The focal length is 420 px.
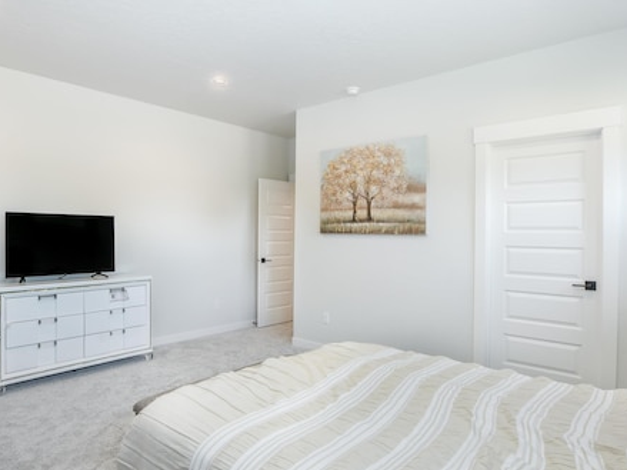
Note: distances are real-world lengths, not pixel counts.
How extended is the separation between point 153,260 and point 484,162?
342cm

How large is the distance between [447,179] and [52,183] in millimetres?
3557

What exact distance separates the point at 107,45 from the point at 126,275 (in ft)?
7.23

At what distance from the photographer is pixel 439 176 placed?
12.2ft

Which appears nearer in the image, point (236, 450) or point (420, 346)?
point (236, 450)

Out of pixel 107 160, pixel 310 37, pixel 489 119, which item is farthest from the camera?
pixel 107 160

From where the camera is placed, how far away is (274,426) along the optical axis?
146 centimetres

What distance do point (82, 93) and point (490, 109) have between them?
146 inches

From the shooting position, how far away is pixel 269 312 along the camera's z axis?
18.6 ft

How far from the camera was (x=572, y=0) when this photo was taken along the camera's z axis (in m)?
2.50

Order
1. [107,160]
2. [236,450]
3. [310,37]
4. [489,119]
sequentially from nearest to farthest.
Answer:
[236,450]
[310,37]
[489,119]
[107,160]

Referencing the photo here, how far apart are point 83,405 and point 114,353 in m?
0.84

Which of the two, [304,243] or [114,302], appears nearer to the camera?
[114,302]

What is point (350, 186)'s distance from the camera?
168 inches

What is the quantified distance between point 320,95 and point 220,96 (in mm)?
1014

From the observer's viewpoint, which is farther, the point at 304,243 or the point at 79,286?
the point at 304,243

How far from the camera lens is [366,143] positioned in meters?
4.16

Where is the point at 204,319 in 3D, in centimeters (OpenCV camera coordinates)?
(-132, 101, 509)

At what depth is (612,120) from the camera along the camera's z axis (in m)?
2.92

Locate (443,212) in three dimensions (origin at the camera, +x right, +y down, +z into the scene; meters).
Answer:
(1.09, -0.20, 3.71)

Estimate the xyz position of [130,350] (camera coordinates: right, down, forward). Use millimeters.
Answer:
(-1717, 1077, 3906)

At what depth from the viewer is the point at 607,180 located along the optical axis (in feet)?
9.63

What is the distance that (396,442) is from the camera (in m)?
1.43
